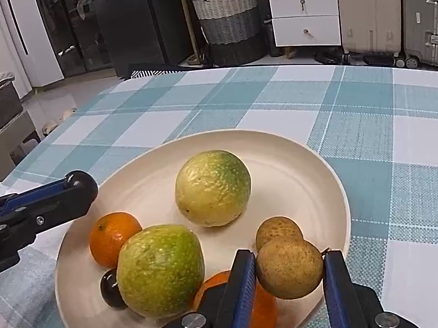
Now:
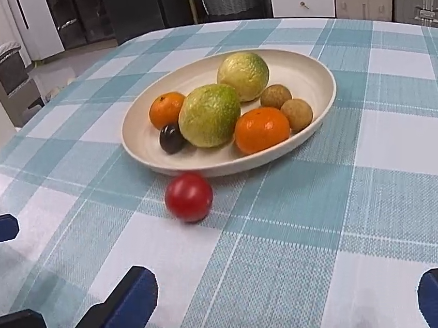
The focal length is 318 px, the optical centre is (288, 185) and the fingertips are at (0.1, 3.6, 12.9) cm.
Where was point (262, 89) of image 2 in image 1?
[241, 209]
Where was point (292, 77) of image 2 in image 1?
[285, 178]
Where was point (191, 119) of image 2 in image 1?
[128, 292]
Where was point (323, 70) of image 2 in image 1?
[326, 172]
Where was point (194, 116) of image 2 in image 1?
[131, 289]
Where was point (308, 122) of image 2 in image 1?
[306, 286]
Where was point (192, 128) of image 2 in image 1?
[132, 302]
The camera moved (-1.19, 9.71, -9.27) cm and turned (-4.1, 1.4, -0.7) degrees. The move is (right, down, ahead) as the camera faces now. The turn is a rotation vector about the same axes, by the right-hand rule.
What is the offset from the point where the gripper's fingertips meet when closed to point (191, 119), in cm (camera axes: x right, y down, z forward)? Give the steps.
In image 1: (128, 292)
Lens distortion: too large to triangulate
Depth by eye ≈ 24.3 cm
Right of the camera ≈ -7.8 cm
Down from the camera ≈ -5.3 cm
From the fingertips = (right, down, depth) − fingertips = (-7.8, -5.3, 24.3) − (0.1, 3.6, 12.9) = (-7.9, -8.9, 11.4) cm
Between the fingers? no
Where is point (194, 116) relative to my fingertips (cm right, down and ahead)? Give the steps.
In image 1: (131, 289)
Lens distortion: too large to triangulate
Depth by eye ≈ 24.2 cm
Right of the camera ≈ -7.5 cm
Down from the camera ≈ -5.5 cm
From the fingertips = (right, down, depth) − fingertips = (-7.5, -5.5, 24.2) − (0.1, 3.6, 12.9) = (-7.6, -9.1, 11.3) cm
Between the fingers? no
